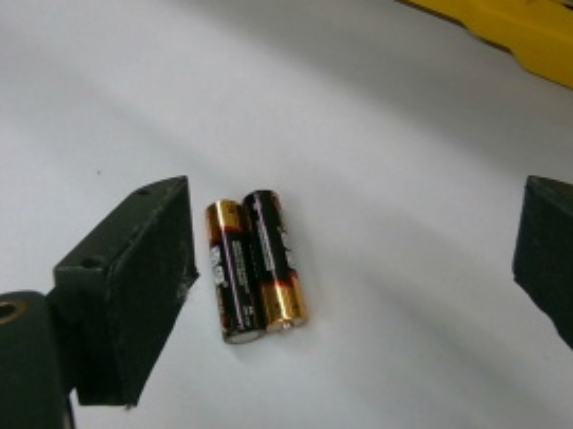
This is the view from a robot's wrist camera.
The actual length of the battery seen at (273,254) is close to 4.9 cm.
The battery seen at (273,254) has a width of 1.4 cm.
